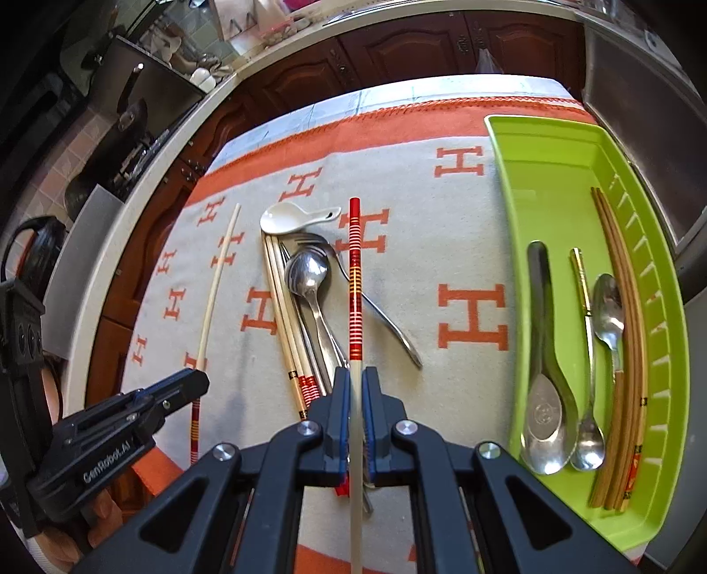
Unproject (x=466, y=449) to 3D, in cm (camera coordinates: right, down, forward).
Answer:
(3.5, 4.5, 7.0)

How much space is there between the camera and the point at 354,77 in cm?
60.9

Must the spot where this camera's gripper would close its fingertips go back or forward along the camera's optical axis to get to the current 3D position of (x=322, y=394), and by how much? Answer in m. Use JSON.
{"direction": "forward", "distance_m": 0.048}

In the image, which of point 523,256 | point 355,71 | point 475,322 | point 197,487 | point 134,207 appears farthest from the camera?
point 355,71

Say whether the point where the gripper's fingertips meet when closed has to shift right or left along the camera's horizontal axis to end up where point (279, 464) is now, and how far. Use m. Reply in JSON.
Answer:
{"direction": "left", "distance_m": 0.021}

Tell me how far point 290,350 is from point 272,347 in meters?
0.024

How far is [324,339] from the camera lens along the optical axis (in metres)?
0.193

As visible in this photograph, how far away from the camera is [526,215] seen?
0.547 feet

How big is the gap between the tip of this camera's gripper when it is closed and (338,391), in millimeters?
30

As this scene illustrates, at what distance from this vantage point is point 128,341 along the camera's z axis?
0.399 meters

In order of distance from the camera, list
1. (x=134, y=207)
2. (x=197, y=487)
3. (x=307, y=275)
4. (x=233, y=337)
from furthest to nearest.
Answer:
1. (x=134, y=207)
2. (x=233, y=337)
3. (x=307, y=275)
4. (x=197, y=487)

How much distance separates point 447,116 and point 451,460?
1.061ft

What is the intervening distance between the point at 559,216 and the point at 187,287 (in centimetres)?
40.5

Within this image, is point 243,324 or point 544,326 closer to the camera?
point 544,326

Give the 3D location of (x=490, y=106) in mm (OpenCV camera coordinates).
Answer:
(162, -236, 227)

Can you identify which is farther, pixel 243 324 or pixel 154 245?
pixel 154 245

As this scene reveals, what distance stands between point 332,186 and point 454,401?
22.6cm

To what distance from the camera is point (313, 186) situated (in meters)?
0.272

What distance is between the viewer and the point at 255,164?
14.03 inches

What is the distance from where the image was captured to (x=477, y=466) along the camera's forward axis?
6.1 cm

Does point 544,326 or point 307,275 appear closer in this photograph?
point 544,326

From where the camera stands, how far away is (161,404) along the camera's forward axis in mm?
120

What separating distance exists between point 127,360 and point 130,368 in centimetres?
2.8

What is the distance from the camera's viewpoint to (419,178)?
221 mm

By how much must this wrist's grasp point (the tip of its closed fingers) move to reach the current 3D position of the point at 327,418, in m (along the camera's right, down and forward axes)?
(-0.011, 0.003, -0.041)

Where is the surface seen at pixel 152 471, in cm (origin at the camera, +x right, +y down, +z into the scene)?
(-25.7, 21.3, 22.0)

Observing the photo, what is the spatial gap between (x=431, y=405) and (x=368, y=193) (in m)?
0.189
